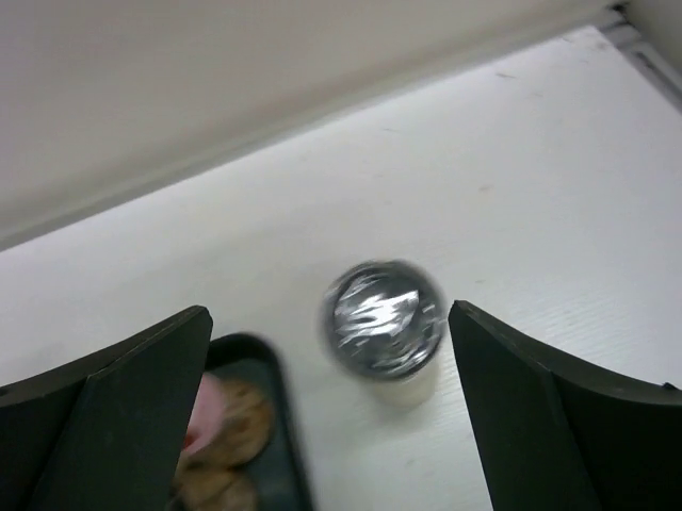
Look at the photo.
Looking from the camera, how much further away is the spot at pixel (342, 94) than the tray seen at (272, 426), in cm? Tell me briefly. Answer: Close to 12.2 cm.
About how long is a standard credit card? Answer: A standard credit card is about 8.6 centimetres long.
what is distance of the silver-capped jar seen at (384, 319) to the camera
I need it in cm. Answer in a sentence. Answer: That's 20.8 cm.
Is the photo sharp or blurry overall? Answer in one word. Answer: Blurry
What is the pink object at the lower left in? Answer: The pink object is in a dark tray, next to some brown items.
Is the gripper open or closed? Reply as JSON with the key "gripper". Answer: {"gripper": "open"}
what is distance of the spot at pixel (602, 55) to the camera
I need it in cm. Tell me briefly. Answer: Approximately 42.2 cm.
